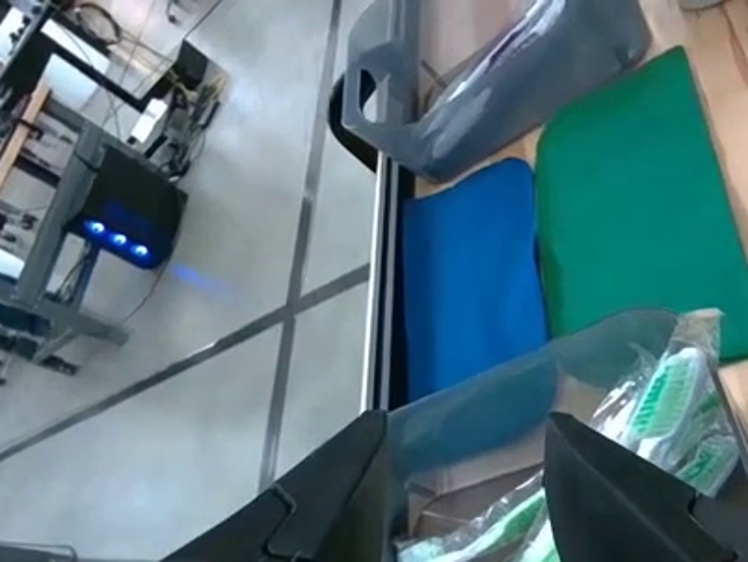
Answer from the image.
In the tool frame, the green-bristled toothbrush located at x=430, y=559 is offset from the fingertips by 0.8 cm to the left, 14.7 cm down and 14.5 cm forward.
